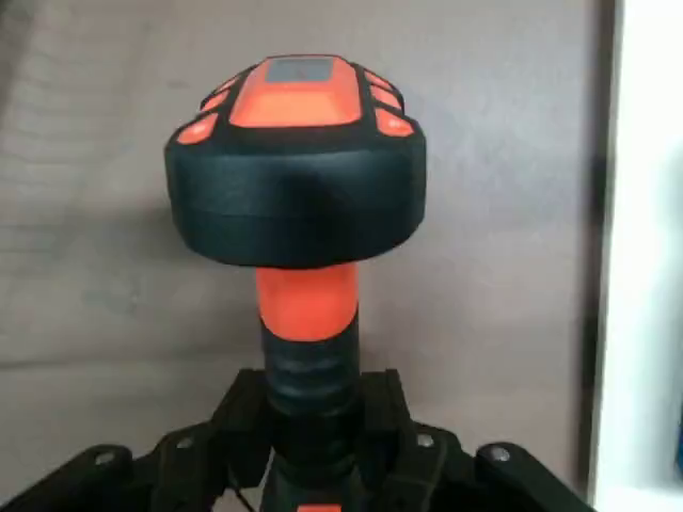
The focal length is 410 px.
What's the distance between the spot at pixel (662, 171) and the spot at pixel (127, 219), in cm? Answer in JSON.
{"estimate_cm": 25.0}
Give me the range from the camera to the spot at pixel (662, 171). I need it in cm. Answer in JSON.
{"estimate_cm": 18.4}
Tell me: the spot at pixel (427, 19) or the spot at pixel (352, 408), which is nearer the camera? Answer in JSON.
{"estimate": "spot at pixel (352, 408)"}
Estimate the distance between the camera and the spot at pixel (127, 219). I need it in cm. Answer in JSON.
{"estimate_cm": 20.0}
What distance separates the spot at pixel (385, 47) from the camera, in cm? Answer in JSON.
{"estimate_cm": 18.0}
What's the additional depth of the spot at pixel (416, 38) compared with the spot at pixel (292, 376), in cm? Answer in JSON.
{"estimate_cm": 7.3}
